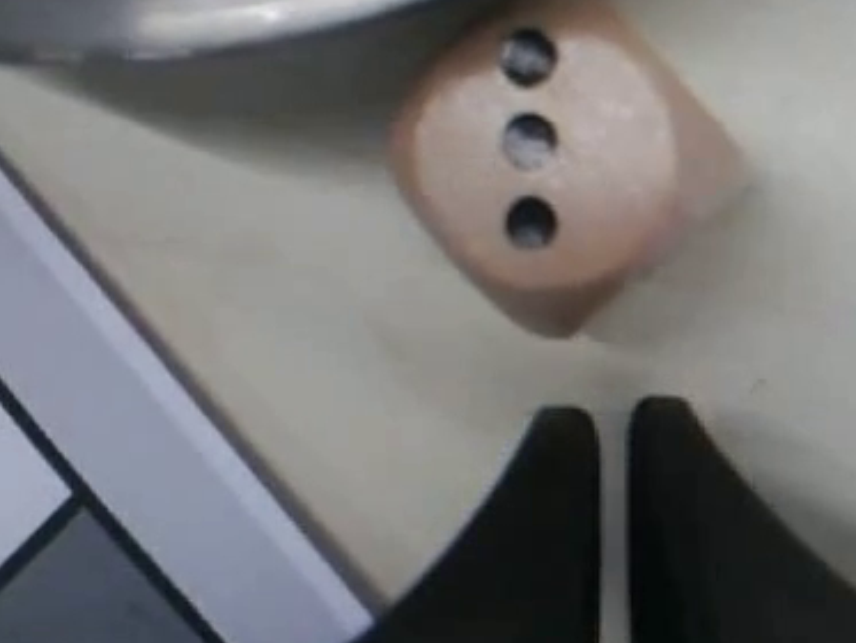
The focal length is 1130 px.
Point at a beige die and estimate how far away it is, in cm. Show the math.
Pixel: (565, 177)
Endpoints: (457, 42), (651, 269)
Span in pixels = √((651 − 457)² + (269 − 42)²) = 299 px
True span ≈ 2.9 cm
Distance = focal length × true span / span in pixels = 1130 × 2.9 / 299 = 11.0 cm
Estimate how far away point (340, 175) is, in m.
0.14
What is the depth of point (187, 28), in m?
0.10
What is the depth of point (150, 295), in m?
0.15
